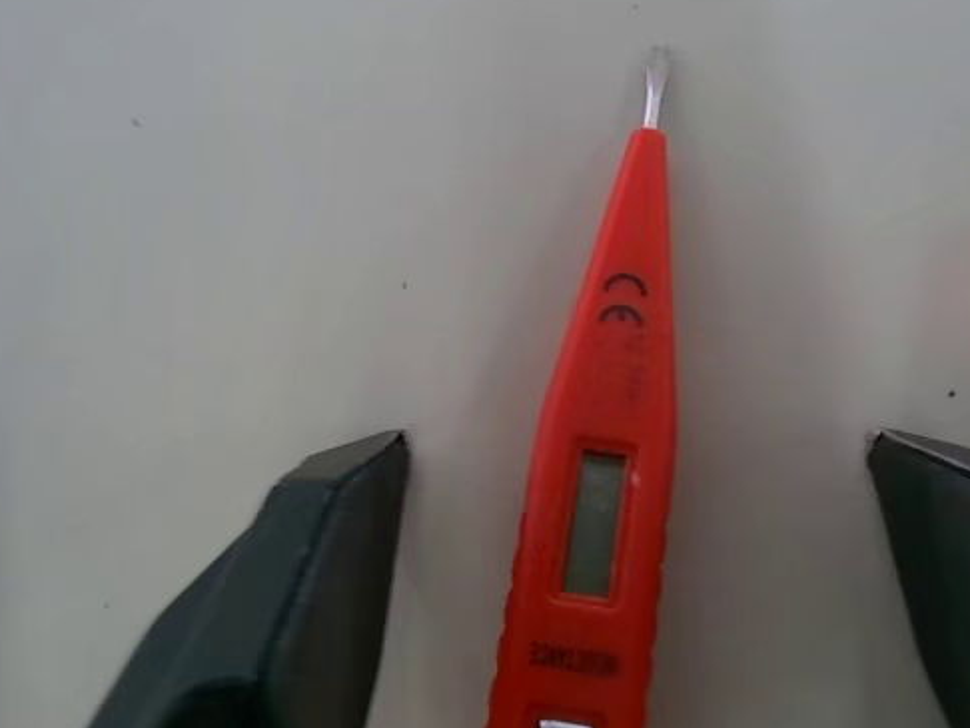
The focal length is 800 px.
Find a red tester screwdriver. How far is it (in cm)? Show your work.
Pixel: (607, 517)
Edges: (534, 449), (672, 473)
Size in pixels = sqrt((672 - 534)**2 + (473 - 449)**2) = 140 px
Real size ~ 1.6 cm
Distance from the camera = focal length * real size / size in pixels = 800 * 1.6 / 140 = 9.1 cm
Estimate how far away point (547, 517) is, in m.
0.09
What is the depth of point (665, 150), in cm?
11.1
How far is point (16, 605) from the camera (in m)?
0.10
